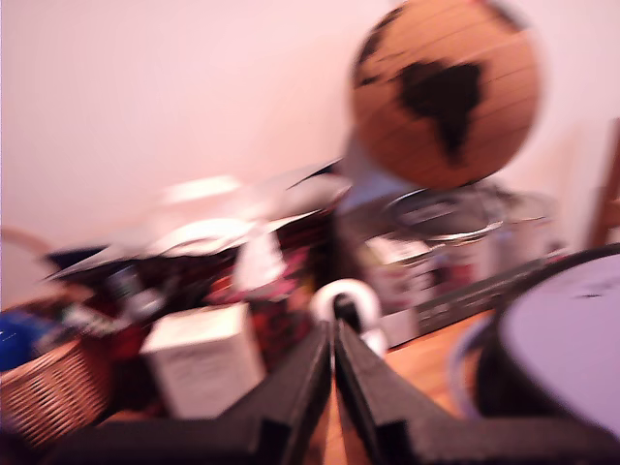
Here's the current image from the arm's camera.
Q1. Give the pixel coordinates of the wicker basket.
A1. (54, 391)

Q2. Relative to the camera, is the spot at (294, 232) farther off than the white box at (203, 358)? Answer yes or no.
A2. yes

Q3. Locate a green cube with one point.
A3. I can't spot any green cube.

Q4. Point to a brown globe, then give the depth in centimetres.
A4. (446, 92), 48.1 centimeters

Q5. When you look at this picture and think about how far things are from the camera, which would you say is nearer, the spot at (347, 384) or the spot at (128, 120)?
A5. the spot at (347, 384)

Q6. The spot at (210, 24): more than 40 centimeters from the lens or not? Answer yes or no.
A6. yes

